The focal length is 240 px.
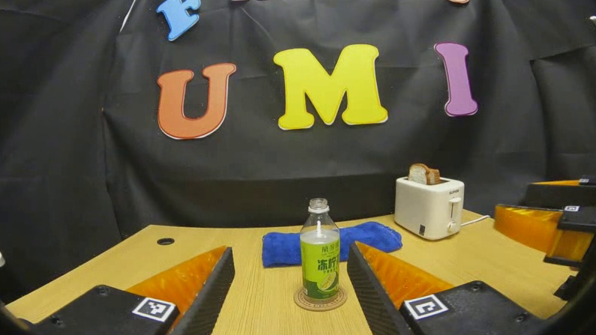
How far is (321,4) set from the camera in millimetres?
637

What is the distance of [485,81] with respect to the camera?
59.7 centimetres

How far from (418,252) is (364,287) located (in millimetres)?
427

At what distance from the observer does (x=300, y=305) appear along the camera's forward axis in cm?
31.2

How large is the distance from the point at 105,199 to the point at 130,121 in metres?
0.330

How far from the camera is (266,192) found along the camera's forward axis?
683 mm

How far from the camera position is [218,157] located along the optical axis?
676 mm

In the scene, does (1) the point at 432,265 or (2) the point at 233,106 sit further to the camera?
(2) the point at 233,106

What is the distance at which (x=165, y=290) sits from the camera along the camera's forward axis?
87 millimetres

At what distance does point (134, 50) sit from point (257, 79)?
55.7cm

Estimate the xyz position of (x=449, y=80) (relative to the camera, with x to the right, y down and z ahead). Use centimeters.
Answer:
(49.7, -30.7, 61.7)

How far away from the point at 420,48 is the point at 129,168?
1.113 meters

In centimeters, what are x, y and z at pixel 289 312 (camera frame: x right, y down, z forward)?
(-1.0, 24.6, 29.5)

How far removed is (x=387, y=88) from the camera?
2.147 feet

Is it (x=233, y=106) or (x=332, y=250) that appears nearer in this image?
(x=332, y=250)

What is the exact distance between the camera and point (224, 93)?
68.2 centimetres

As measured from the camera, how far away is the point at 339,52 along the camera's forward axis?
64.6 cm

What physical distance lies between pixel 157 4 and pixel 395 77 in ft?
3.434

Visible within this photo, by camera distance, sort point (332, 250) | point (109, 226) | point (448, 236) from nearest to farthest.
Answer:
point (332, 250), point (448, 236), point (109, 226)

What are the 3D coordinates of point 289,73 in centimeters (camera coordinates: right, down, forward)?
(-2.4, -31.7, 65.8)

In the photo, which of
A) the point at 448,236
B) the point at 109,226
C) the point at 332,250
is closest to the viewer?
the point at 332,250

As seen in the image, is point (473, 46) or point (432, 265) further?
point (473, 46)

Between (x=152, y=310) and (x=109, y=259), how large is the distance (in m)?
0.552
